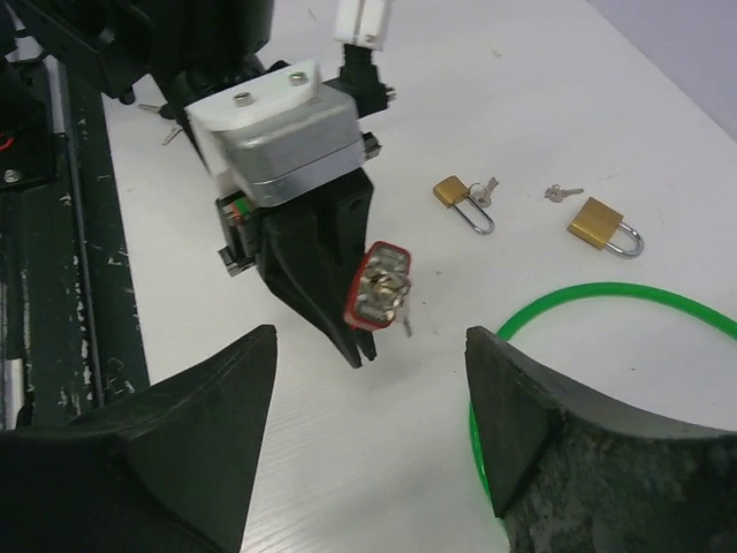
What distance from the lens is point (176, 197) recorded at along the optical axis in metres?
0.455

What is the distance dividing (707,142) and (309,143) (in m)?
0.591

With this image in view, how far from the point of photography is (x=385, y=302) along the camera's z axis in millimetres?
222

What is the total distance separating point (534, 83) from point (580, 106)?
6.5 centimetres

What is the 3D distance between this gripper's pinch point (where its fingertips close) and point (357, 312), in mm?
75

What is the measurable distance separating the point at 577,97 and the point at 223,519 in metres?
0.622

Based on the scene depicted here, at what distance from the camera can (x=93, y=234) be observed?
0.438 metres

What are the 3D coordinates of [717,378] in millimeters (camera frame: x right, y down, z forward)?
(302, 84, 389)

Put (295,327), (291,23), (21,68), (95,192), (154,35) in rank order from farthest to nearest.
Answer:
(291,23)
(21,68)
(95,192)
(295,327)
(154,35)

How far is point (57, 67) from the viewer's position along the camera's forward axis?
0.534 metres

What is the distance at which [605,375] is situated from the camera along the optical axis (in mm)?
385

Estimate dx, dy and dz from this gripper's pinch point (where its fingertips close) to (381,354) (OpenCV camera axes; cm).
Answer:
(0.8, 4.3, 23.4)

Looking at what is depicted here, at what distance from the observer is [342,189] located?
203mm

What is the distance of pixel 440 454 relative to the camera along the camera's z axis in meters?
0.346

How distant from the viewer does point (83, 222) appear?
443mm

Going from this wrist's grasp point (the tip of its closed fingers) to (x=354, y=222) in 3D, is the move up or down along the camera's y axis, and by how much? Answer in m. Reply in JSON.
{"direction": "up", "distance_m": 0.047}

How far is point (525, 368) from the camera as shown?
0.103 metres

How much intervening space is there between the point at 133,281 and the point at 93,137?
20.4 centimetres

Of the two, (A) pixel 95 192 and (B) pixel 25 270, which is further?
(A) pixel 95 192

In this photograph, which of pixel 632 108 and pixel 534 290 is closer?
pixel 534 290

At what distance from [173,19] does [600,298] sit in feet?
1.313

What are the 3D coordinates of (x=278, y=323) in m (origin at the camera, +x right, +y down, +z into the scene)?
(-0.082, 0.036, 0.393)

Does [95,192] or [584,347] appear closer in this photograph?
[584,347]

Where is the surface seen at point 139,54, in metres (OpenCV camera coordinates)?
(-0.121, -0.118, 0.233)

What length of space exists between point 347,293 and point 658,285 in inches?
13.72

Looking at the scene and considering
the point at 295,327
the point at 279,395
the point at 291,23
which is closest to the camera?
the point at 279,395

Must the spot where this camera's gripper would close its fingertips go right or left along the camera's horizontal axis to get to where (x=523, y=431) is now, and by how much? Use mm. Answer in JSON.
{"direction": "right", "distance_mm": 32}
